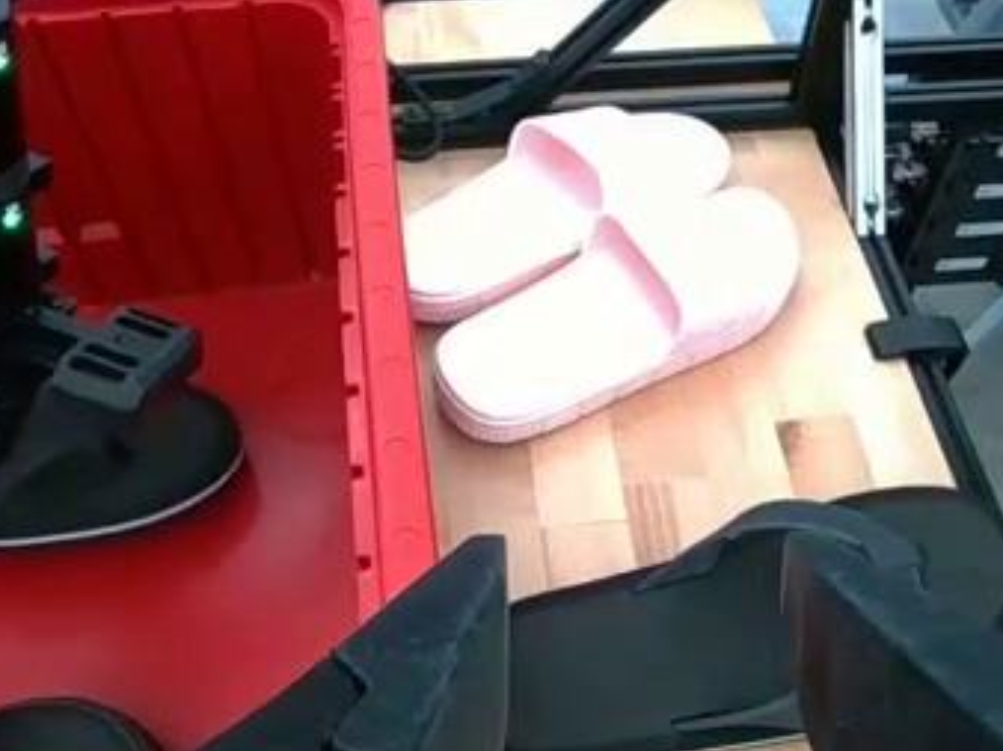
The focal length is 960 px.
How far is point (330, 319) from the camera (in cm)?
58.0
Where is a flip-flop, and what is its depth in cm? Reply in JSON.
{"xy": [654, 681], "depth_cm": 44.7}
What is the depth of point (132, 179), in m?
0.514
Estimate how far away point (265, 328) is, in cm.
57.6
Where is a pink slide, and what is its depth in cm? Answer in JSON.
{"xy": [681, 280], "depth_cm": 54.0}
